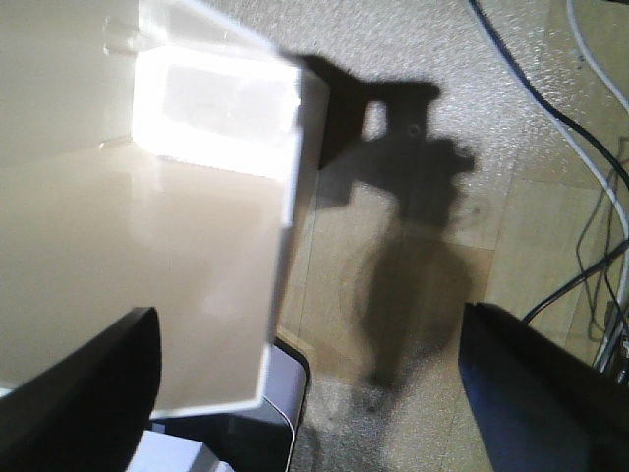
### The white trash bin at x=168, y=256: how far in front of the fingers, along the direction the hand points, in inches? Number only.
10

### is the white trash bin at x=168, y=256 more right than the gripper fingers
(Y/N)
N

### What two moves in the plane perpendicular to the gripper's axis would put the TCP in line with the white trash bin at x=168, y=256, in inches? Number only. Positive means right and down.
[-4, 4]

